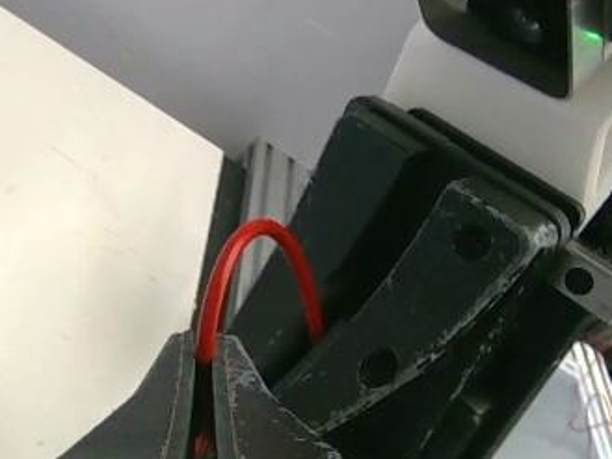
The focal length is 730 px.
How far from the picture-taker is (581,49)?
153 millimetres

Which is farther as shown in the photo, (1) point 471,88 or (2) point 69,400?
(2) point 69,400

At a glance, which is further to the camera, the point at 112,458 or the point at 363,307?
the point at 363,307

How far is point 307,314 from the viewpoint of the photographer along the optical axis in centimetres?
17.3

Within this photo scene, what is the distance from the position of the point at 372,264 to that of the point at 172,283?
0.42 metres

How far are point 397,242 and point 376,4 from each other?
0.56 metres

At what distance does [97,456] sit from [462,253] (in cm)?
9.9

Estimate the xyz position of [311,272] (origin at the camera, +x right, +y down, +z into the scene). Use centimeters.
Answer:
(0.1, 1.0, 17.6)

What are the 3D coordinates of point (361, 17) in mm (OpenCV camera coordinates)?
(50, -197, 704)

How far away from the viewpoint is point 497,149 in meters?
0.18

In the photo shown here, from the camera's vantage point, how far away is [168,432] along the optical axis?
90 mm

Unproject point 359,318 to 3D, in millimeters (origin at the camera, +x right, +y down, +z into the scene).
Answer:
(12, 20, 167)

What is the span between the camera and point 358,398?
0.534 feet

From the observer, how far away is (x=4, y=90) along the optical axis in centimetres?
57.3

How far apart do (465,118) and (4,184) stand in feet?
1.39

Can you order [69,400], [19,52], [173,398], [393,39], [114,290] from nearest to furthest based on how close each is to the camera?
1. [173,398]
2. [69,400]
3. [114,290]
4. [19,52]
5. [393,39]

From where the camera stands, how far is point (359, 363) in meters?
0.17

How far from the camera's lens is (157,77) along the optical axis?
0.74 metres

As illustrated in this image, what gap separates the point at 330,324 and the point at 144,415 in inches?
3.43

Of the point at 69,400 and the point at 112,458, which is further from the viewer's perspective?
the point at 69,400

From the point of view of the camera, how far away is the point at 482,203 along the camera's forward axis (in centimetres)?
15.7

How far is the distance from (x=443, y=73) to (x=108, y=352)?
37.5 centimetres

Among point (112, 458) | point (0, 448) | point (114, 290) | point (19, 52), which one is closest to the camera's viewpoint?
point (112, 458)
